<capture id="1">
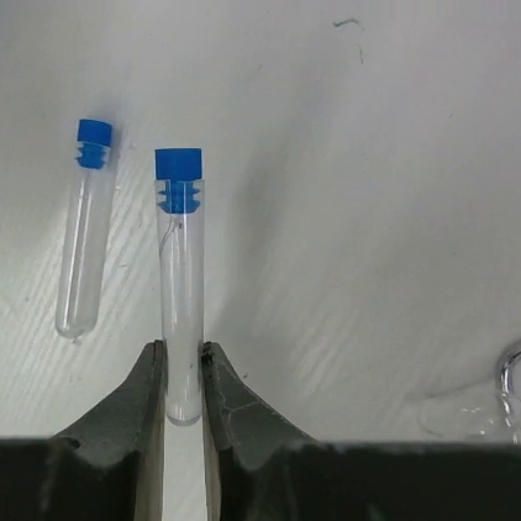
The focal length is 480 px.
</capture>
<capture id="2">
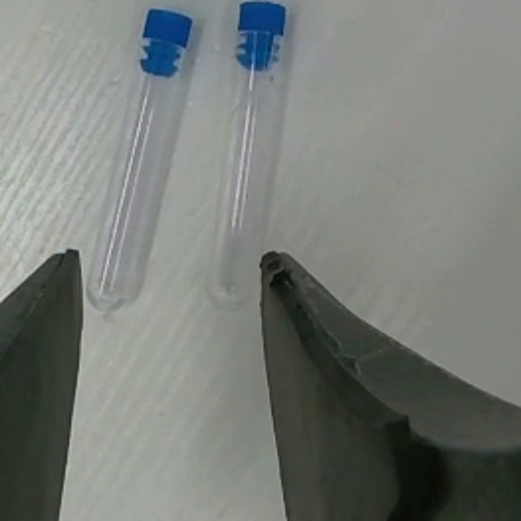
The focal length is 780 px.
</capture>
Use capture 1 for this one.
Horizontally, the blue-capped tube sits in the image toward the left.
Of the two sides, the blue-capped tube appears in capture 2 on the left.
